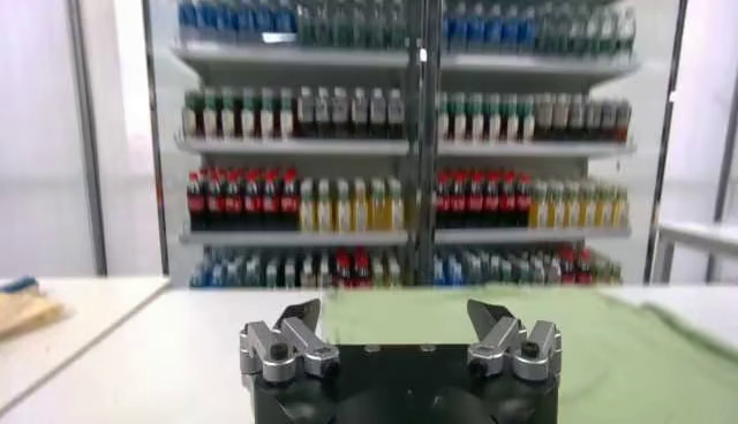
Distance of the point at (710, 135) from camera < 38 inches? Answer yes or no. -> no
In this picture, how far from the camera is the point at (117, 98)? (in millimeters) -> Approximately 1862 millimeters.
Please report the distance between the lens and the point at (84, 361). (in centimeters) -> Roughly 41.9 centimeters from the viewpoint.
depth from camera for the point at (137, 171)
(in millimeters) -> Looks like 1954 millimeters.
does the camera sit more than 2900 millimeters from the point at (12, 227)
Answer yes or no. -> no
